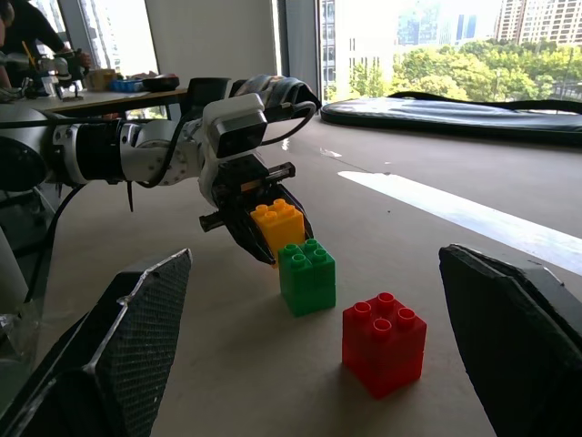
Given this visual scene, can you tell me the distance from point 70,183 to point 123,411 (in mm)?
358

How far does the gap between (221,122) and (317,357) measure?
17.6 centimetres

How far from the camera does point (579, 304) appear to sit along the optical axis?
0.065 meters

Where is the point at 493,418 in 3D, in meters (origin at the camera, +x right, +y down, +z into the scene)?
(0.044, 0.043, 0.076)

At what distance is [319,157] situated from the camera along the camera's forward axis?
0.589 m

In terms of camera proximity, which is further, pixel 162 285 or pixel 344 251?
pixel 344 251

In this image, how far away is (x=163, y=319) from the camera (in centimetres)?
8.0

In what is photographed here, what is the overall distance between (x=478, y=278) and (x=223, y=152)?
0.770 ft

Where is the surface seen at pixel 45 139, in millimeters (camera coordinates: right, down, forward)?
(-228, -75, 336)

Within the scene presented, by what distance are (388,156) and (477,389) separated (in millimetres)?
523

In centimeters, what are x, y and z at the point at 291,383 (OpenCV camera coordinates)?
(0.3, 9.4, 20.3)

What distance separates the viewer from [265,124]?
27.2cm

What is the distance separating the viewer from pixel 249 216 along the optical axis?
29.4 cm

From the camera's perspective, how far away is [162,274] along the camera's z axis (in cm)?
8.2

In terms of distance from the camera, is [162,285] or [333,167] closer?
[162,285]

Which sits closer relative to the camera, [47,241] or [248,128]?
[248,128]

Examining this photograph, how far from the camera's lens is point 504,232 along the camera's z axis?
1.103 feet

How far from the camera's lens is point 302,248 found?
0.258 meters

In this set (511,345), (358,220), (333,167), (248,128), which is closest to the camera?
(511,345)

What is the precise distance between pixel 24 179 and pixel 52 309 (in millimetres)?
130

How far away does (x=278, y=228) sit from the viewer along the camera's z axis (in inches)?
10.87

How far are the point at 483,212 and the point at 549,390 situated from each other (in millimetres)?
351

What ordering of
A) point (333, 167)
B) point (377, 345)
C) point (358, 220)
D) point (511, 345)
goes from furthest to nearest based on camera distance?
point (333, 167) → point (358, 220) → point (377, 345) → point (511, 345)
